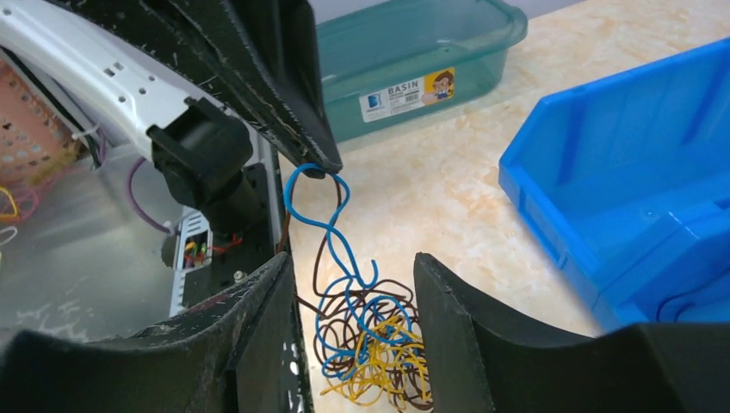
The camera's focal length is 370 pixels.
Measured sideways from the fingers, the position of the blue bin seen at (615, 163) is 260 mm right.
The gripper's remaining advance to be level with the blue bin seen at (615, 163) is 198 mm.
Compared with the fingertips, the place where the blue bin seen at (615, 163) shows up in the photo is higher.
